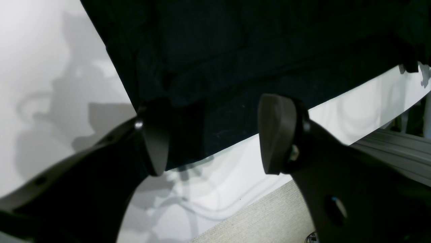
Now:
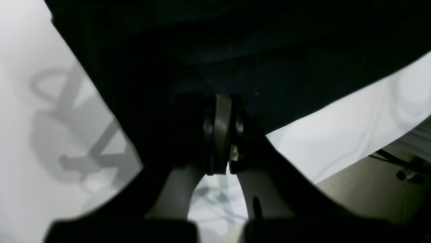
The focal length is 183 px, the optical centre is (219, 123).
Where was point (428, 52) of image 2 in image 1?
[364, 82]
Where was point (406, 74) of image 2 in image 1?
[350, 97]
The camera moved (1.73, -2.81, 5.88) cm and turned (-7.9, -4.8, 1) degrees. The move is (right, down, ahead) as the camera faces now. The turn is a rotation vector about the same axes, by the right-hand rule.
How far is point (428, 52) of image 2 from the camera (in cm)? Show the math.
In image 1: (364, 82)
Lens distortion: too large to triangulate
Depth ≈ 21.0 cm
